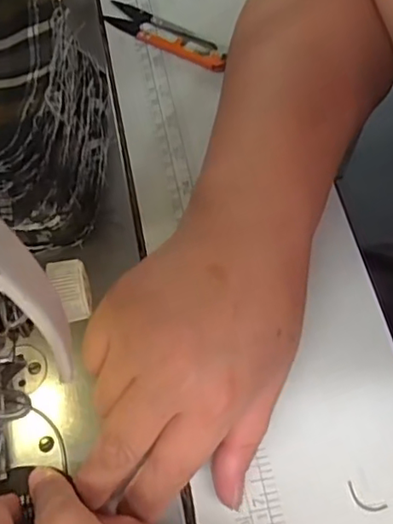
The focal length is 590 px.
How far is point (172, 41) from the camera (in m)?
0.397
